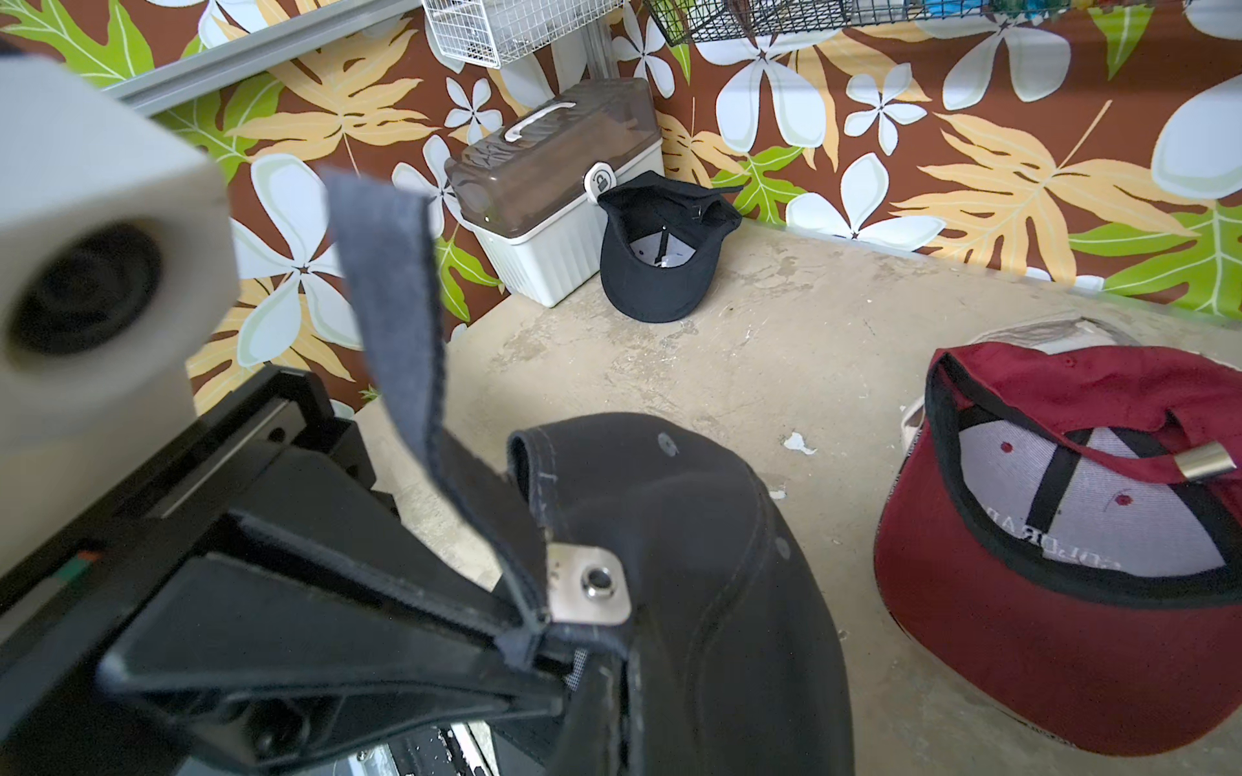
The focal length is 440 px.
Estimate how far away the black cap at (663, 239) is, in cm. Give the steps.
Real size ≈ 21.1 cm
Edges: (647, 321), (675, 180)
Apparent size = √((675 - 647)² + (321 - 180)²) = 144 px
Distance = focal length × real size / apparent size = 440 × 21.1 / 144 = 64.5 cm
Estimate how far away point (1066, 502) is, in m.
0.324
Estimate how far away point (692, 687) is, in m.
0.098
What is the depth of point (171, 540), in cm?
8.6
